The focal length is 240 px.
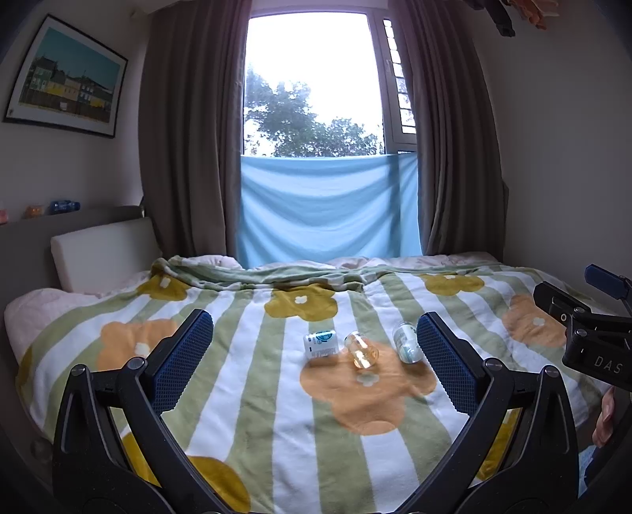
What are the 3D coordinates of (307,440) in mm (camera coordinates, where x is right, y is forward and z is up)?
(-14, 326, -337)

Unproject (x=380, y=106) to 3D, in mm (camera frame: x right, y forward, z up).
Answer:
(386, 1256, 828)

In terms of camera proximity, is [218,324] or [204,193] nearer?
[218,324]

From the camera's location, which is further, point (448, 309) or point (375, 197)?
point (375, 197)

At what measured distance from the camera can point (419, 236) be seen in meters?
1.41

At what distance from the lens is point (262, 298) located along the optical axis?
88.8 centimetres

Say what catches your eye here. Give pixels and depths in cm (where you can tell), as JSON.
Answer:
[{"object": "white pillow", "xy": [105, 253], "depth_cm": 74.6}, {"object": "clear amber cup", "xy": [360, 349]}]

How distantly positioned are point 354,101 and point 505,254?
1.35m

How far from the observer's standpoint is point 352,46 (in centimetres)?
111.5

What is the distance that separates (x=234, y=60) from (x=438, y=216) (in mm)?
1350

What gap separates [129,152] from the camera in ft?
3.29

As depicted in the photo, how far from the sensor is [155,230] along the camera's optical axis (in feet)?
3.56

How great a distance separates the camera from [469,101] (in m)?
1.08

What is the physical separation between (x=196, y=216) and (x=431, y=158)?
1260 millimetres

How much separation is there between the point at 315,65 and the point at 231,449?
1643 mm

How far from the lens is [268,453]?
0.954 ft

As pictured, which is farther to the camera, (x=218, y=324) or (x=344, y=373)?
(x=218, y=324)

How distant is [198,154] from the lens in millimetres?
1000
